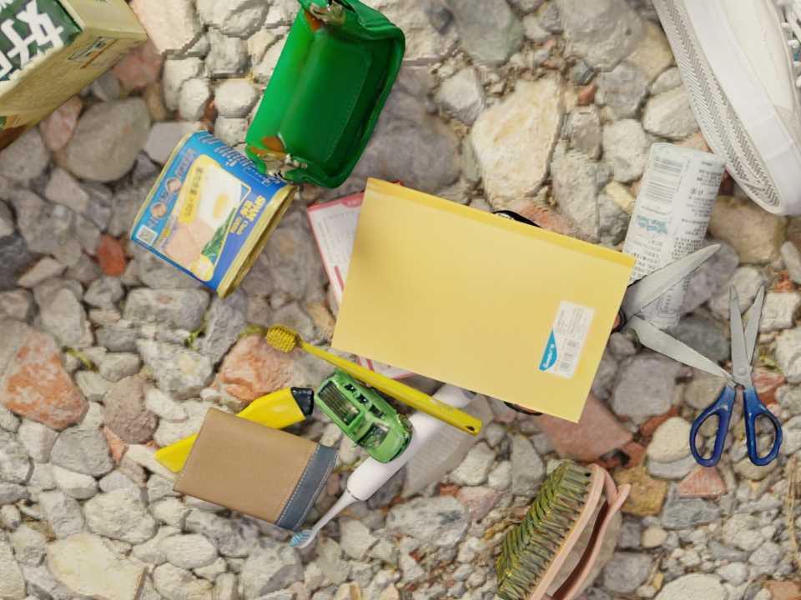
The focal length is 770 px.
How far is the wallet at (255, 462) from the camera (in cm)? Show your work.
Opposite edges: (191, 448), (321, 492)
Physical size across the view ≈ 11.6 cm
Size in pixels = √((321 - 191)² + (492 - 448)²) = 137 px
Distance = focal length × physical size / size in pixels = 770 × 11.6 / 137 = 65.2 cm
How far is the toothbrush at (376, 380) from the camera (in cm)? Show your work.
Opposite edges: (267, 331), (481, 425)
Physical size across the view ≈ 18.9 cm
Size in pixels = √((481 - 267)² + (425 - 331)²) = 234 px
Distance = focal length × physical size / size in pixels = 770 × 18.9 / 234 = 62.2 cm
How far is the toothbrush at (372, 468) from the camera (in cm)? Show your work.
Opposite edges: (294, 547), (461, 389)
Physical size across the view ≈ 20.1 cm
Size in pixels = √((461 - 294)² + (547 - 389)²) = 230 px
Distance = focal length × physical size / size in pixels = 770 × 20.1 / 230 = 67.3 cm
